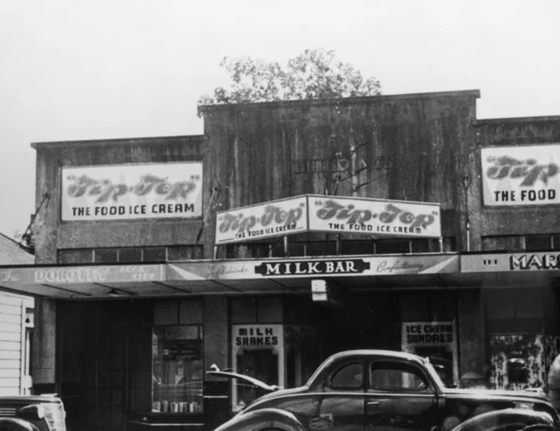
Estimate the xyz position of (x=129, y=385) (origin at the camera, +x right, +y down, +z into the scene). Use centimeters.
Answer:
(-287, 325, 1695)

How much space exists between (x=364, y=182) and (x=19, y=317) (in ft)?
22.3

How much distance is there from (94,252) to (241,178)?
10.1ft

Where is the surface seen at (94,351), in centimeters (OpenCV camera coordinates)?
(-357, 263, 1709)

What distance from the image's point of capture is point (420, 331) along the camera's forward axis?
15405 mm

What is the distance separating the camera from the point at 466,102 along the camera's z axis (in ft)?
50.6

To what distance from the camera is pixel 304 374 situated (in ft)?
50.6

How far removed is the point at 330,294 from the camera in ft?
46.0

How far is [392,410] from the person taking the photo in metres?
11.4

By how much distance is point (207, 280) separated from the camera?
46.2ft

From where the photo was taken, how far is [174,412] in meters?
15.9

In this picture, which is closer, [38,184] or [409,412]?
[409,412]

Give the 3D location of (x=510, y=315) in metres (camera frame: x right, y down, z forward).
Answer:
(4.01, 1.75, 15.33)

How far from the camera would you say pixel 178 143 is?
16.1 meters

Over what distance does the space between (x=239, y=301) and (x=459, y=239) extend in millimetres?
4104

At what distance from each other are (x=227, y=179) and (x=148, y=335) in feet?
11.2

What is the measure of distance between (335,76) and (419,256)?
11.9 feet

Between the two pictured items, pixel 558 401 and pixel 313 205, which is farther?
pixel 313 205

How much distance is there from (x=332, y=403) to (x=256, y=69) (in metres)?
5.91

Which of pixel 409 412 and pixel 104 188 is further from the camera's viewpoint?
pixel 104 188

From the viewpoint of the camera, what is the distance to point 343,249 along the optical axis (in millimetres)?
15616
